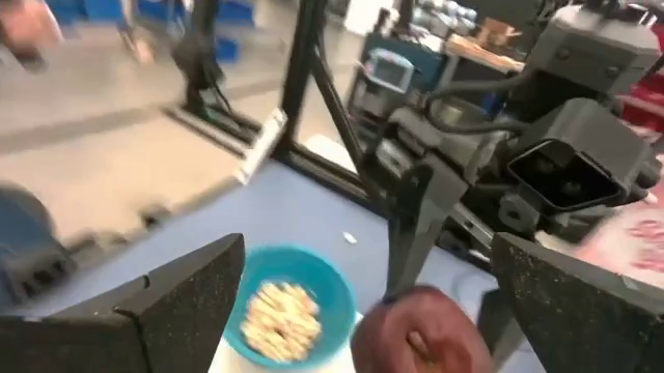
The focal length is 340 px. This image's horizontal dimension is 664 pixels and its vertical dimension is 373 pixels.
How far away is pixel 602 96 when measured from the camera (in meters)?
0.200

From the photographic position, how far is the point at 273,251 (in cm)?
40.2

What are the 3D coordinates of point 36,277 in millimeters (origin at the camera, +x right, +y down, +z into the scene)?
(-298, 90, 333)

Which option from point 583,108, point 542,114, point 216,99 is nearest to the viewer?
point 583,108

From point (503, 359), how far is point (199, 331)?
0.147m

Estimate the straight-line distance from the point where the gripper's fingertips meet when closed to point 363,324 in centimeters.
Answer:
7.1

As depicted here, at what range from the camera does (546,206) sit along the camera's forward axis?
196mm

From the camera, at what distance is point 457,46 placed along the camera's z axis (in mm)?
2439

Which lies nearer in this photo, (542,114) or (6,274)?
(542,114)

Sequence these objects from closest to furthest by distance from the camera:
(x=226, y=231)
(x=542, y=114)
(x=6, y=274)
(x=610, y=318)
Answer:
(x=610, y=318) → (x=542, y=114) → (x=6, y=274) → (x=226, y=231)

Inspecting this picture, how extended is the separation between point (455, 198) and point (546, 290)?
106 mm

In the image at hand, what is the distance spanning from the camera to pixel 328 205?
617mm

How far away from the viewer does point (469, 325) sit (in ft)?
0.482

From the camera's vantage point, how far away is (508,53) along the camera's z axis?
2.637m

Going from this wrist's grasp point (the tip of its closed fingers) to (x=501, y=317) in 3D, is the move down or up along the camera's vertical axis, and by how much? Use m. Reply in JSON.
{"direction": "down", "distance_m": 0.050}

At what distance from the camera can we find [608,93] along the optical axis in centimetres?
19.8

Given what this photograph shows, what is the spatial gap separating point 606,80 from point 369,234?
42.0cm

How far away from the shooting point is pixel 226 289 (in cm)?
9.3

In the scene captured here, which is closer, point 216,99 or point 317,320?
point 317,320

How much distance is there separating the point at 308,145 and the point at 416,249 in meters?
0.601

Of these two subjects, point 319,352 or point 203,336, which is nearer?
point 203,336

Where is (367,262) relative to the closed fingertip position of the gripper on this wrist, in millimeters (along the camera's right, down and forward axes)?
(43, 97, 410)

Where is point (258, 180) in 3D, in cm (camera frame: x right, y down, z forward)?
(-13.9, -1.4, 62.5)

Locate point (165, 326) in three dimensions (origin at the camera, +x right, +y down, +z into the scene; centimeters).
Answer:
(-3.3, 2.8, 6.6)

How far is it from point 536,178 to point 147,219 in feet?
1.555

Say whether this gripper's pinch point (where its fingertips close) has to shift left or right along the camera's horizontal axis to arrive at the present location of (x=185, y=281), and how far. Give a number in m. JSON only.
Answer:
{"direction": "left", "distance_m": 0.043}

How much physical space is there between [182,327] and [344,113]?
54.3 cm
